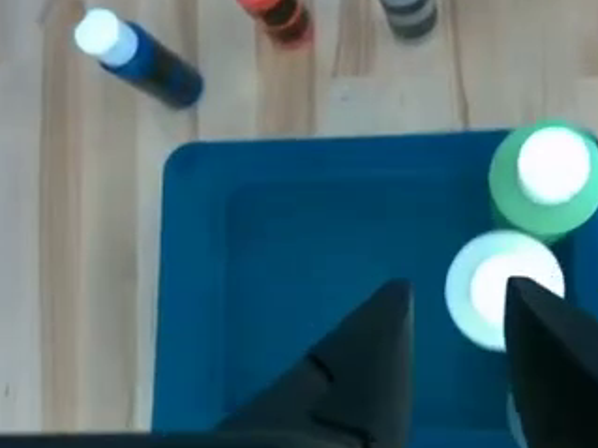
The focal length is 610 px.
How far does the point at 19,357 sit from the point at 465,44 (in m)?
0.381

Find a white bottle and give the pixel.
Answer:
(495, 289)

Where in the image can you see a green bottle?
(546, 179)

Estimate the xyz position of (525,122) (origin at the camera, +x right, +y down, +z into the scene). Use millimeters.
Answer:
(149, -67, 382)

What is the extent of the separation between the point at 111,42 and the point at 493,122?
0.237m

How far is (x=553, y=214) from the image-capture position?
236 mm

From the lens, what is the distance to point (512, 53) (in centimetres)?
39.0

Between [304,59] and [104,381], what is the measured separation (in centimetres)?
26.2

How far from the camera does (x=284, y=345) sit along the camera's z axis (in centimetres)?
41.4

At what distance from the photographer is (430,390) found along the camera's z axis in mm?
381

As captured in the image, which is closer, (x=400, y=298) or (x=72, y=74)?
(x=400, y=298)

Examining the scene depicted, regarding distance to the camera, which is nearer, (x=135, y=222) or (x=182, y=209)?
(x=182, y=209)

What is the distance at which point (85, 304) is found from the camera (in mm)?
462

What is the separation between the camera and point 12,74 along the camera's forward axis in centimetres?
50.5

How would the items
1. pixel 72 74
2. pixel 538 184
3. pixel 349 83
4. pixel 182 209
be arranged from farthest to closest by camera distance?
1. pixel 72 74
2. pixel 349 83
3. pixel 182 209
4. pixel 538 184

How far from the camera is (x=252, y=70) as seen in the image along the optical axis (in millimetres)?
446

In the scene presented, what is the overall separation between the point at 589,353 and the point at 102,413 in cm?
42.8

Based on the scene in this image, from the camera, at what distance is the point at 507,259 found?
0.230 m

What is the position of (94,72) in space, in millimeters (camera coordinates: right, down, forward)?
(-149, -114, 484)
